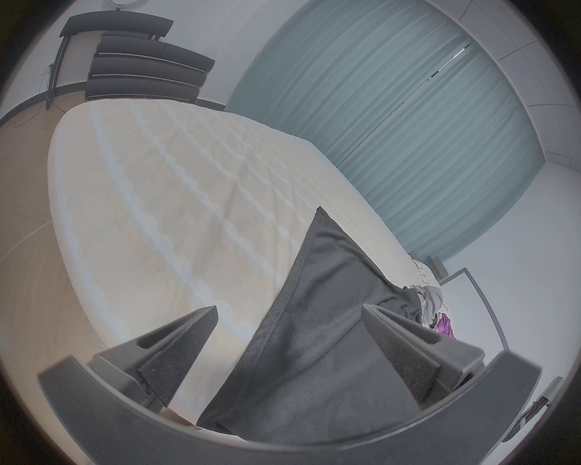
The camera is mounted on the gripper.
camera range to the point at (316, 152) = 1.076 meters
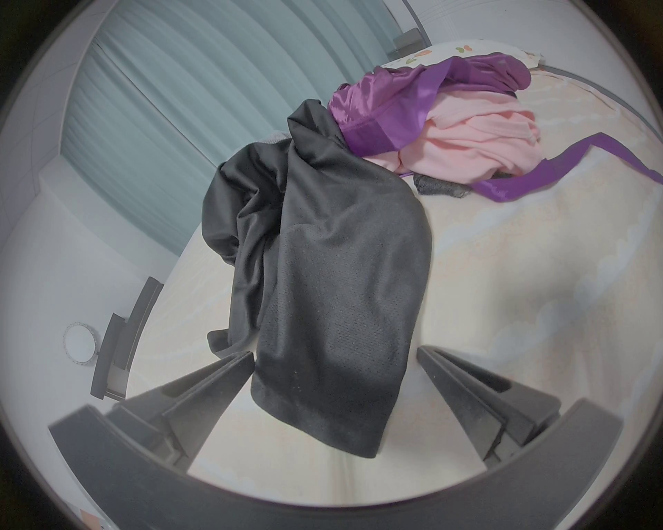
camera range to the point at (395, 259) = 0.104 meters
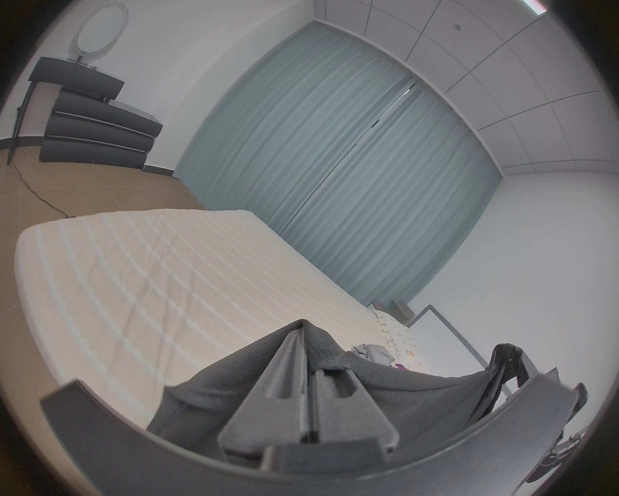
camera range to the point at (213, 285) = 0.490 meters
